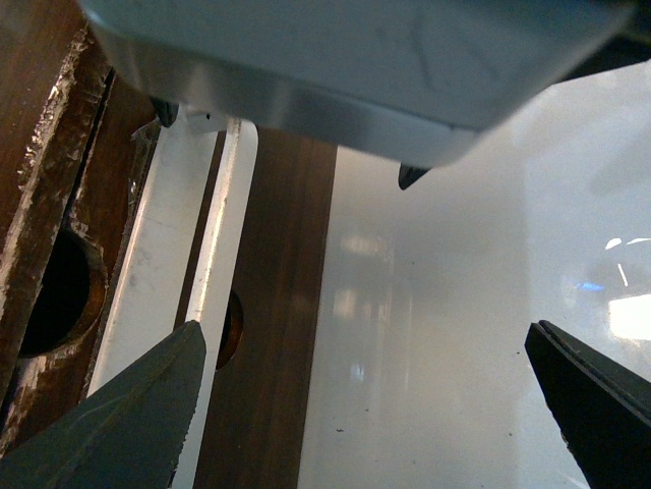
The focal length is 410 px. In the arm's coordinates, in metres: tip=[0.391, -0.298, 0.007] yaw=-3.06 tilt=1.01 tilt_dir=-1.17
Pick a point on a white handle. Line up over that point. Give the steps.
White handle: at (164, 276)
Spot straight below the gripper: (461, 390)
Error right in the picture ≈ -0.085 m
Error up in the picture ≈ 0.031 m
Picture right, in the arm's axes = (cos(yaw), sin(yaw)) = (cos(-3.06), sin(-3.06)) = (-0.997, -0.082)
Picture up, in the arm's axes = (-sin(yaw), cos(yaw)) = (0.082, -0.997)
Move = error right × picture right + error up × picture up = -0.085 × (-0.997, -0.082) + 0.031 × (0.082, -0.997) = (0.087, -0.024) m
New position = tip + move = (0.391, -0.298) + (0.087, -0.024) = (0.478, -0.322) m
Distance to move = √(0.087² + (-0.024)²) = 0.090 m
Already lined up (within 0.02 m)? 0.090 ≥ 0.02, so no
